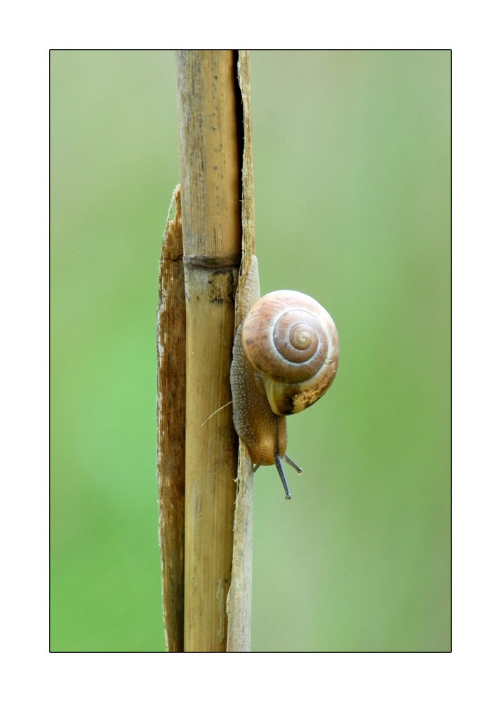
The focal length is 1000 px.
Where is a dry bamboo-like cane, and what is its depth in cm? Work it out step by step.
Location: (208, 359)
Endpoints: (200, 649), (212, 51)
Apparent size = sqrt((212 - 200)^2 + (649 - 51)^2) = 598 px
Physical size: about 8.6 cm
Depth = focal length * physical size / apparent size = 1000 * 8.6 / 598 = 14.4 cm
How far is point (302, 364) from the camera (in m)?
0.151
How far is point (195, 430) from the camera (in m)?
0.145
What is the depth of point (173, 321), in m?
0.154
